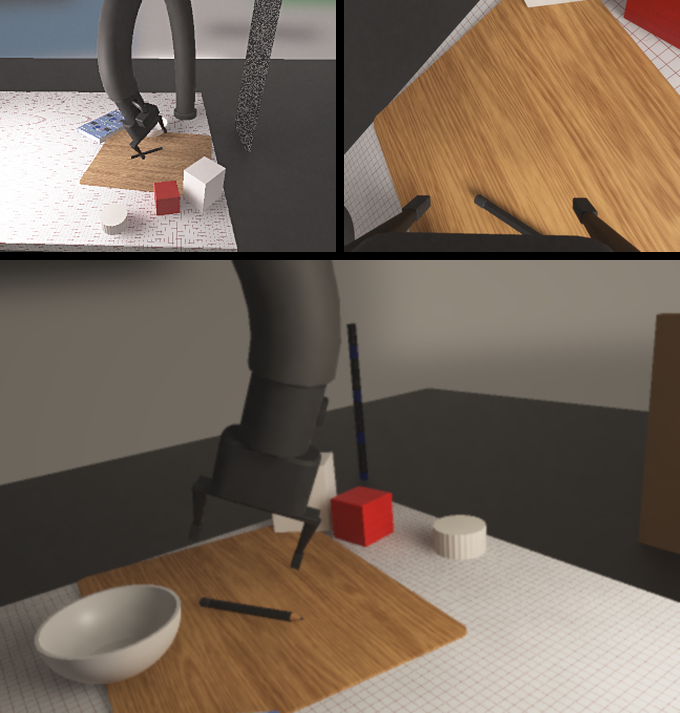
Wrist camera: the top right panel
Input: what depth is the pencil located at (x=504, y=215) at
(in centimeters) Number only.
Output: 17.1
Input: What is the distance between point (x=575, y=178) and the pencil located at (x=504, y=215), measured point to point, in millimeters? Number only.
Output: 67
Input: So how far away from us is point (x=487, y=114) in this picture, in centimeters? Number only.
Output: 19.3
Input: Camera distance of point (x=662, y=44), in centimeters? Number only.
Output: 14.3
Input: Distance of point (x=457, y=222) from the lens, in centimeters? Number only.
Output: 19.9
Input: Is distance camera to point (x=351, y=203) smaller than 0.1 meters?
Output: Nope.
